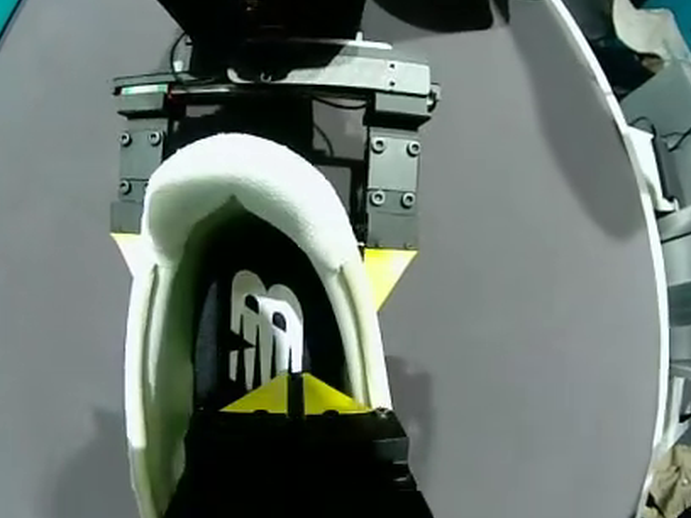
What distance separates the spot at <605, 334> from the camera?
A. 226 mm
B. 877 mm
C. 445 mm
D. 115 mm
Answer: A.
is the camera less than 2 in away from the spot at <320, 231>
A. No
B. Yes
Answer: A.
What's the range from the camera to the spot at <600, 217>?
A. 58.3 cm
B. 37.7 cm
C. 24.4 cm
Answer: C.
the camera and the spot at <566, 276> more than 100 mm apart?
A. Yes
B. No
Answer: A.
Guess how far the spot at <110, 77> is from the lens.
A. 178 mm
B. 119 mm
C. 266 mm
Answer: A.
